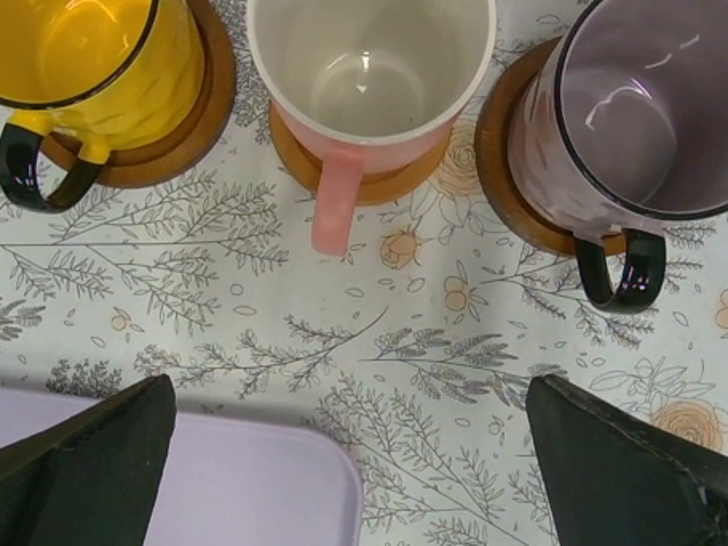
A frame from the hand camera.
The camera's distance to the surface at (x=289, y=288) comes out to 313 mm.
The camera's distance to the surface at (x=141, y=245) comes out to 313 mm.
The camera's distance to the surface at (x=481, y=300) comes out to 315 mm.
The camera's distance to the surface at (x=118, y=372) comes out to 310 mm.
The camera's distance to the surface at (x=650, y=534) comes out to 88 mm.
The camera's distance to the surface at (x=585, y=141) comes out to 306 mm.
